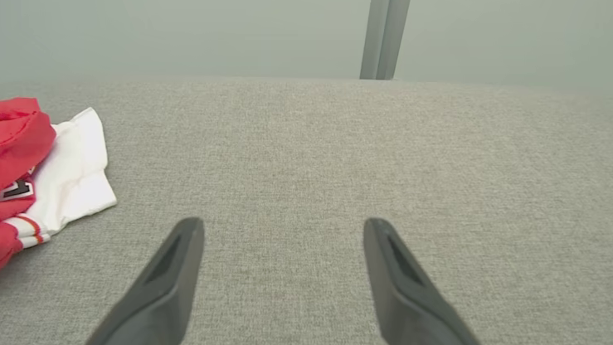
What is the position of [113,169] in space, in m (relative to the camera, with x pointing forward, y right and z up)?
(0.272, -0.134, 0.003)

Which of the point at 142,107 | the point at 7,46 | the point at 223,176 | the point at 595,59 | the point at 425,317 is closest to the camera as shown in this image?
the point at 425,317

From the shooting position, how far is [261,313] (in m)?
0.19

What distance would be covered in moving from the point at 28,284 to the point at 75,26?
64.2 cm

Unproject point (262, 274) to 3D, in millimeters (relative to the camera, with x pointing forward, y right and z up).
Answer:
(208, -23, -53)

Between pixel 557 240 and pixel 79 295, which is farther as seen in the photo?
pixel 557 240

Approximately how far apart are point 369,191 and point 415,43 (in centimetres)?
59.5

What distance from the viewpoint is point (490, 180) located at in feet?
0.95

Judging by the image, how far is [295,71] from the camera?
777mm

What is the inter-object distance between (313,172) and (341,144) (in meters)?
0.04

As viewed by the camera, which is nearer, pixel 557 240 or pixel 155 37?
pixel 557 240

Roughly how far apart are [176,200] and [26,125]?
103 millimetres

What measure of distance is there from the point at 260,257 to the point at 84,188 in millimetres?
119

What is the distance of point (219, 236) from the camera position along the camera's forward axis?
0.23m

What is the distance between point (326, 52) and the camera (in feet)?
2.51

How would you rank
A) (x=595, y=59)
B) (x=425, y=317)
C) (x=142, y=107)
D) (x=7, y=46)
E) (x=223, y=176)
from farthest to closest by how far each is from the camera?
(x=595, y=59)
(x=7, y=46)
(x=142, y=107)
(x=223, y=176)
(x=425, y=317)

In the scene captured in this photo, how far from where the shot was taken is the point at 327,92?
1.360 ft

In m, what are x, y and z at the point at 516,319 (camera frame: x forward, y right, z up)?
(0.199, 0.102, -0.072)

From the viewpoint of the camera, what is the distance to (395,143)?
322mm

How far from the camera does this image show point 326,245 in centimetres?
22.7

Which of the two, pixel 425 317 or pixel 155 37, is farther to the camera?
pixel 155 37

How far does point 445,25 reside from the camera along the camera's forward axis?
770 millimetres

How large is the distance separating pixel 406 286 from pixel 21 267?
20.9 cm
